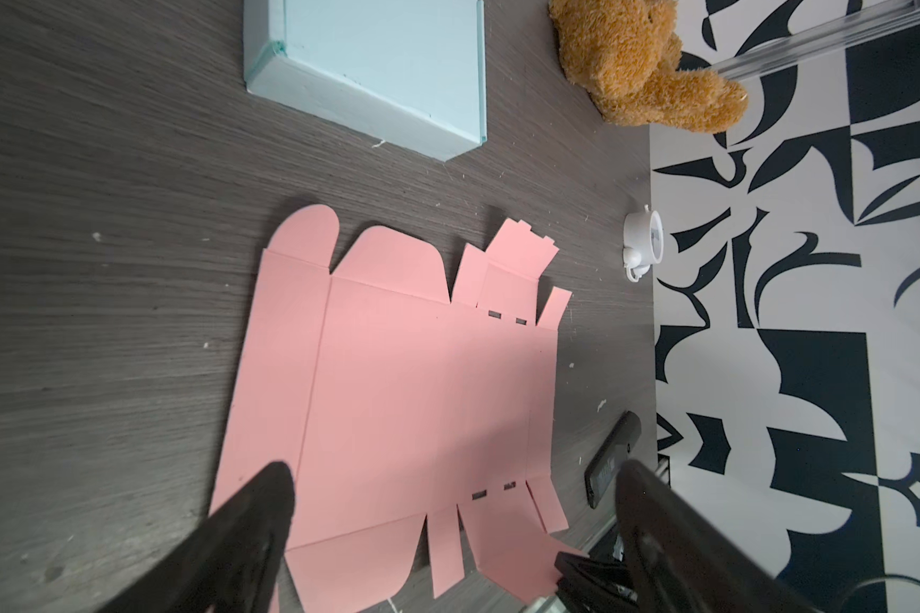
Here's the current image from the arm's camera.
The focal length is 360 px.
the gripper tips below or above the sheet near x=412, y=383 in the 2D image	below
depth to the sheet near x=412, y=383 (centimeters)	26
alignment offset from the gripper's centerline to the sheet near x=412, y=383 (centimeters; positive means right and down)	(-2, 9)
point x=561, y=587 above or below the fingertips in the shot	below
